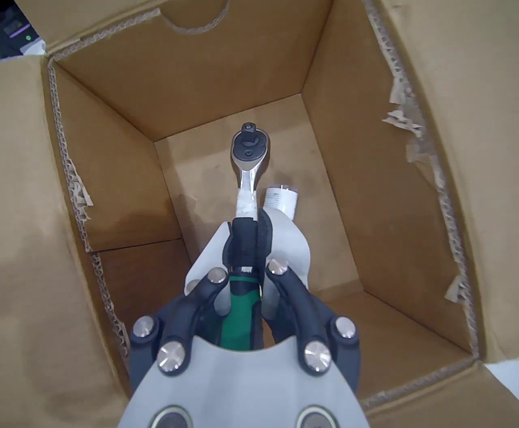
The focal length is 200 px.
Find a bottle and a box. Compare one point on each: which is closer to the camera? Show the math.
Bottle: at (280, 200), depth ≈ 22.4 cm
Box: at (226, 73), depth ≈ 18.8 cm
Depths: 18.8 < 22.4
Closer to the camera: box
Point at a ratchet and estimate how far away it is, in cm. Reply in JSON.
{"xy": [247, 162], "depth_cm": 13.9}
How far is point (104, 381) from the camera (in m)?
0.111
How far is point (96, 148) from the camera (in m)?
0.149
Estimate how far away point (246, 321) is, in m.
0.094
